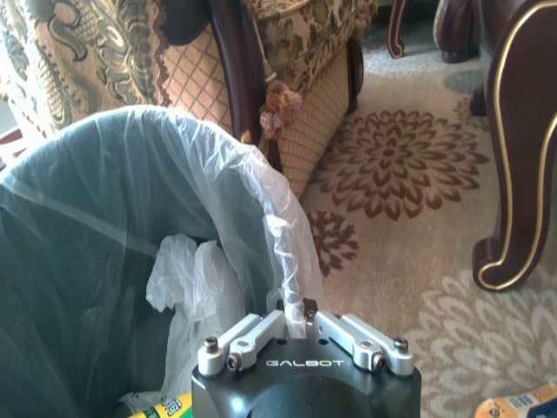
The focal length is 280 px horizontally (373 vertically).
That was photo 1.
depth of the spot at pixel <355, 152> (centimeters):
102.9
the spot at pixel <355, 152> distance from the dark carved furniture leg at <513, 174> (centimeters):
58.9
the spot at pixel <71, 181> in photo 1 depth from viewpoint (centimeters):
21.6
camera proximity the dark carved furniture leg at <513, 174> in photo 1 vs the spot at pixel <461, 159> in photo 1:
dark carved furniture leg at <513, 174> in photo 1
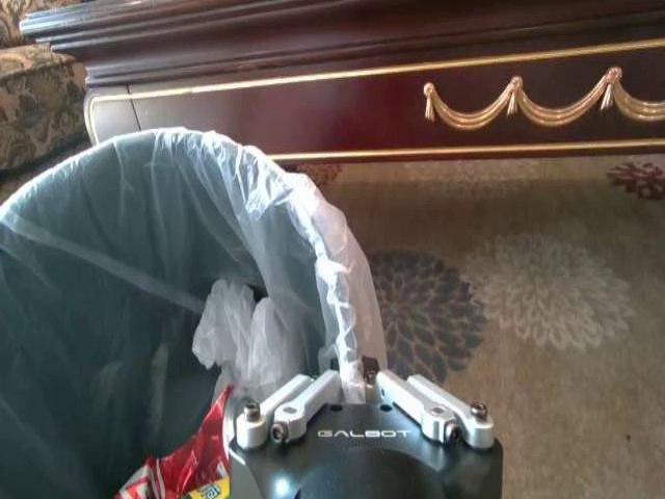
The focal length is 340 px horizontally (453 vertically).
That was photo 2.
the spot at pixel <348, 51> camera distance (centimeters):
47.6
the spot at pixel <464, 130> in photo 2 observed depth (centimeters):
48.4
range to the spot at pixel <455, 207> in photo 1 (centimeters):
74.8
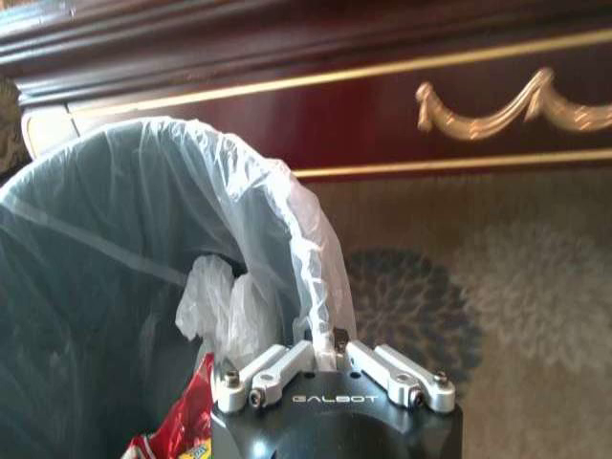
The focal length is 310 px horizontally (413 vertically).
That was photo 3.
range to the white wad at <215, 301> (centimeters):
27.1
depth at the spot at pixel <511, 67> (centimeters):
31.9
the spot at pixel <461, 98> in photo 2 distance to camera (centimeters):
46.9
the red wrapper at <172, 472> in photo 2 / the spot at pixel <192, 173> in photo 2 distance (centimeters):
16.0
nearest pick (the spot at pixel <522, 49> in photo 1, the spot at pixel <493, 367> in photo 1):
spot at pixel <522, 49> in photo 1
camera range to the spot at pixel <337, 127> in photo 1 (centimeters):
106.1
